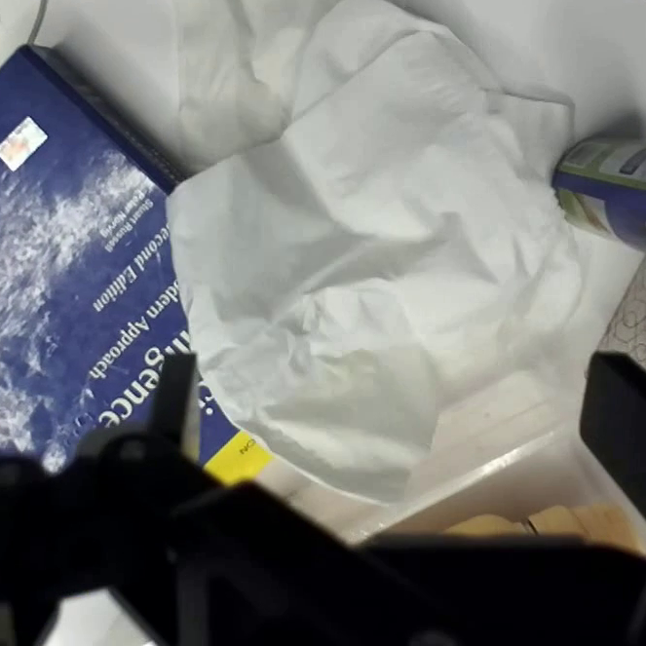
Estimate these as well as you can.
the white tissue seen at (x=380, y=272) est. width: 21.8 cm
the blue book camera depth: 37.4 cm
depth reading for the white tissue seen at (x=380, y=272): 32.4 cm
